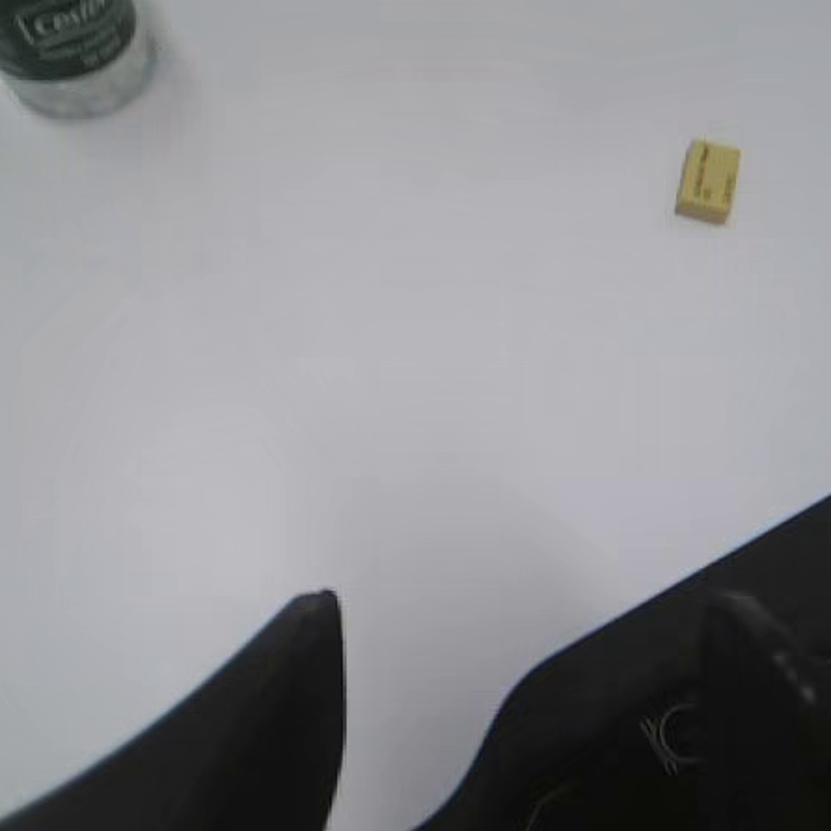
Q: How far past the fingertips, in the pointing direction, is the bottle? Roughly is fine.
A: 0.26 m
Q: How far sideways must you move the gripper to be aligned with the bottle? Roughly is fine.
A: left by 0.16 m
